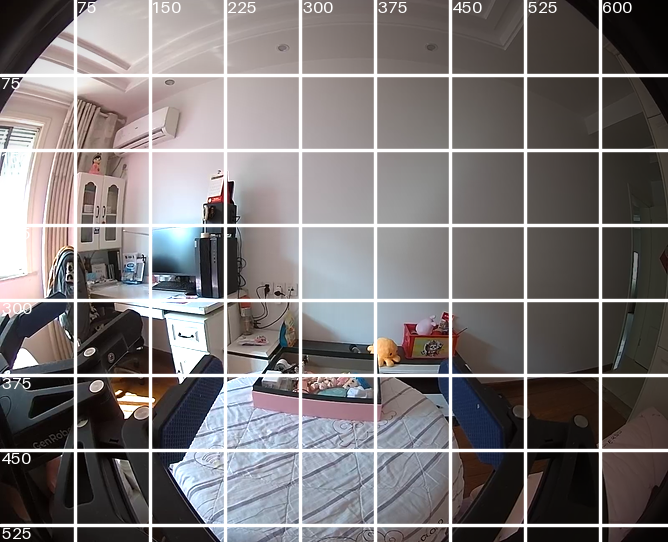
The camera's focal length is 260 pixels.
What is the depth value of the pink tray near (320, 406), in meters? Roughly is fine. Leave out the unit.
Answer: 0.5
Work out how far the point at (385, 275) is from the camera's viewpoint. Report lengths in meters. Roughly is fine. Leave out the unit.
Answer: 1.6
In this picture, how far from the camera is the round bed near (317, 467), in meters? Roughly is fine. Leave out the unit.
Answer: 0.4
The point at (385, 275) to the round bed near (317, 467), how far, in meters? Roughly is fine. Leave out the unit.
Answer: 1.4
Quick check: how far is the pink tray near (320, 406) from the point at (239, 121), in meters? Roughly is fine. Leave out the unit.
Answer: 2.0
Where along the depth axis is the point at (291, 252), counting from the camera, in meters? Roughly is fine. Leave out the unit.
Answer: 1.7
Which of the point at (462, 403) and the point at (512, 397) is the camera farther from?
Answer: point at (512, 397)
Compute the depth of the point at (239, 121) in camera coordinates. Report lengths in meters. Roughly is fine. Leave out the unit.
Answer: 1.6
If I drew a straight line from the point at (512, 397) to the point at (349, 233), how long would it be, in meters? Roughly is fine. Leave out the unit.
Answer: 1.8
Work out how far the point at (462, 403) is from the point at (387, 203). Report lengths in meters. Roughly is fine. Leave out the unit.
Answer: 1.6
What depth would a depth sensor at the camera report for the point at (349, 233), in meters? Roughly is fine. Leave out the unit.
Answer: 1.6
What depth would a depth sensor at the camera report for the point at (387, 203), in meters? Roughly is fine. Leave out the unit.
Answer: 1.6
